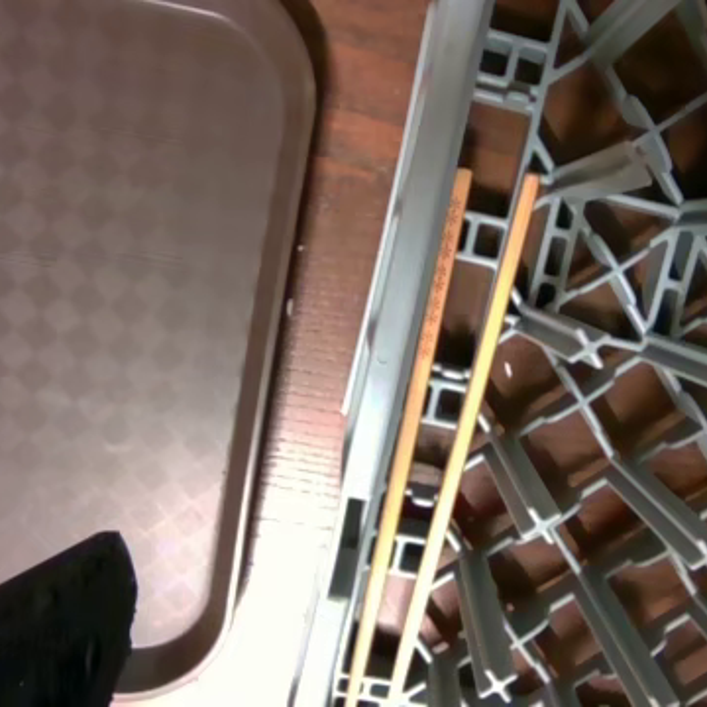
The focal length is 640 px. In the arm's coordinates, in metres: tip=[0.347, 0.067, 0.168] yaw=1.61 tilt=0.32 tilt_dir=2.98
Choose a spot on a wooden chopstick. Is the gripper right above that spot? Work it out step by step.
Wooden chopstick: at (509, 258)
Where the gripper would land: (403, 393)
Error right in the picture ≈ 0.041 m
Error up in the picture ≈ 0.052 m
Picture right, in the arm's axes = (cos(yaw), sin(yaw)) = (cos(1.61), sin(1.61)) = (-0.039, 0.999)
Picture up, in the arm's axes = (-sin(yaw), cos(yaw)) = (-0.999, -0.039)
Move = error right × picture right + error up × picture up = 0.041 × (-0.039, 0.999) + 0.052 × (-0.999, -0.039) = (-0.054, 0.039) m
New position = tip + move = (0.347, 0.067) + (-0.054, 0.039) = (0.293, 0.106) m
Distance to move = √((-0.054)² + 0.039²) = 0.067 m
Lined up (within 0.02 m)? 0.067 ≥ 0.02, so no
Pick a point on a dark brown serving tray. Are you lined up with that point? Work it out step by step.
Dark brown serving tray: at (55, 140)
Where the gripper would land: (403, 393)
Error right in the picture ≈ -0.136 m
Error up in the picture ≈ 0.098 m
Picture right, in the arm's axes = (cos(yaw), sin(yaw)) = (cos(1.61), sin(1.61)) = (-0.039, 0.999)
Picture up, in the arm's axes = (-sin(yaw), cos(yaw)) = (-0.999, -0.039)
Move = error right × picture right + error up × picture up = -0.136 × (-0.039, 0.999) + 0.098 × (-0.999, -0.039) = (-0.093, -0.140) m
New position = tip + move = (0.347, 0.067) + (-0.093, -0.140) = (0.254, -0.073) m
Distance to move = √((-0.093)² + (-0.140)²) = 0.168 m
Lined up (within 0.02 m)? 0.168 ≥ 0.02, so no
